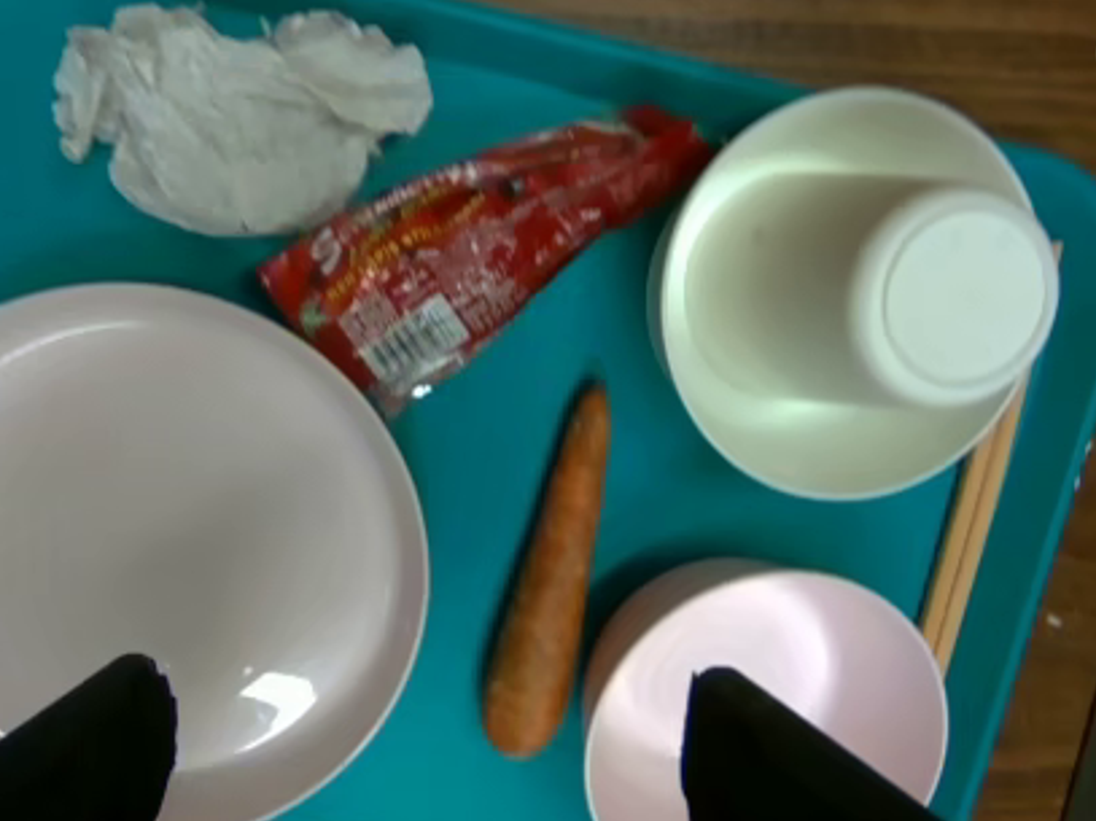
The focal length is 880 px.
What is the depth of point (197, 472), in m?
0.286
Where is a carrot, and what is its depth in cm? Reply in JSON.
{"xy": [531, 663], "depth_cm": 28.5}
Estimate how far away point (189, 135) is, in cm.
23.2
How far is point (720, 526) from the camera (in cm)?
31.0
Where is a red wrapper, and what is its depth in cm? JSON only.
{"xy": [402, 283], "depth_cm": 26.4}
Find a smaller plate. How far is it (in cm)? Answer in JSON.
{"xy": [119, 488], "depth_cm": 28.5}
